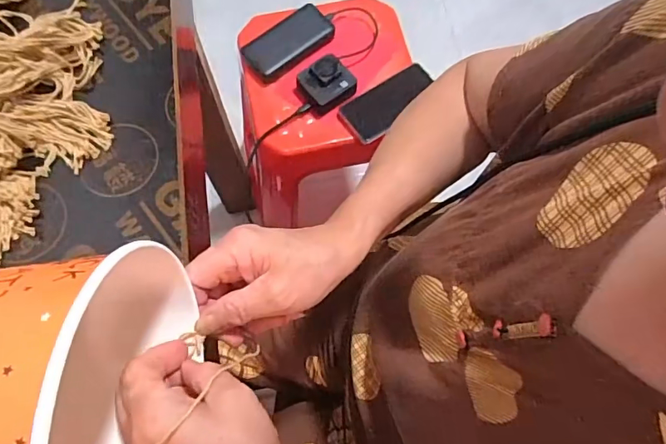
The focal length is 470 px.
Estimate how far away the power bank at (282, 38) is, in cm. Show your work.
Opposite edges: (250, 68), (326, 16)
Real size across the view ≈ 15.9 cm
Apparent size = √((326 - 250)² + (68 - 16)²) = 92 px
Distance from the camera = focal length · real size / apparent size = 470 · 15.9 / 92 = 81.2 cm
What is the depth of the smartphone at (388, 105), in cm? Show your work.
Opposite edges: (349, 128), (429, 75)
Real size across the view ≈ 15.9 cm
Apparent size = √((429 - 349)² + (128 - 75)²) = 96 px
Distance from the camera = focal length · real size / apparent size = 470 · 15.9 / 96 = 77.8 cm
